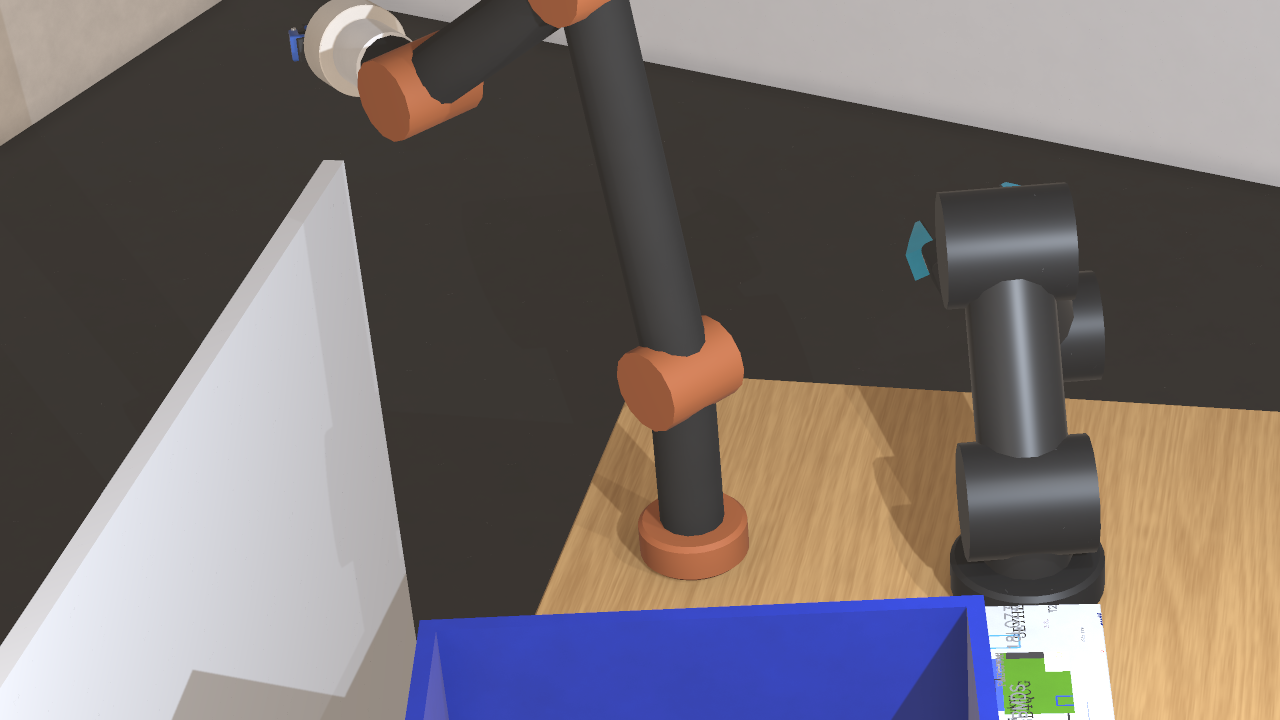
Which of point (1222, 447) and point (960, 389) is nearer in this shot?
point (1222, 447)

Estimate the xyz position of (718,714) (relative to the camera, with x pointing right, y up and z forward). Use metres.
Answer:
(0.057, -0.255, 2.037)

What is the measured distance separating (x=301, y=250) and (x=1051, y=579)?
2.422ft

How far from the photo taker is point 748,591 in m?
2.38

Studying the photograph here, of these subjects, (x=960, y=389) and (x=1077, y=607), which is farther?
(x=960, y=389)

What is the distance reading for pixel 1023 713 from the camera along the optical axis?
2130 mm

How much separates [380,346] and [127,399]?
15.03 inches

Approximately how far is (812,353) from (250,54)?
1485 millimetres

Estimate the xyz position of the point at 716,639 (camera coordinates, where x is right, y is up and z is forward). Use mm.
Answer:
(54, -198, 2001)

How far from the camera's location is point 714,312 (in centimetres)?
425.0

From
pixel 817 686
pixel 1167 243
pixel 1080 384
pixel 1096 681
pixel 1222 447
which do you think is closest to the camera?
pixel 817 686

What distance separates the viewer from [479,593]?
12.149ft

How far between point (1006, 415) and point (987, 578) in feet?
0.46

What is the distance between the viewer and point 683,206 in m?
4.53

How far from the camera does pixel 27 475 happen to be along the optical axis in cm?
402.1

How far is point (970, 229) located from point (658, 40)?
272.1cm

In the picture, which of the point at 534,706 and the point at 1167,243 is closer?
the point at 534,706

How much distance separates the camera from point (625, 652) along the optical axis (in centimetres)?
200.9

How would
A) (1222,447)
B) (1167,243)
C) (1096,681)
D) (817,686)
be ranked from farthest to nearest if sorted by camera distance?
(1167,243), (1222,447), (1096,681), (817,686)

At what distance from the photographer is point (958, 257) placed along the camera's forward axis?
226.8 centimetres

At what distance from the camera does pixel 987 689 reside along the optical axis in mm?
1902

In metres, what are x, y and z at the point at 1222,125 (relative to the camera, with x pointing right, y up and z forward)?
(0.914, 0.368, 4.435)

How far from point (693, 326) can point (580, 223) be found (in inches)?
87.61
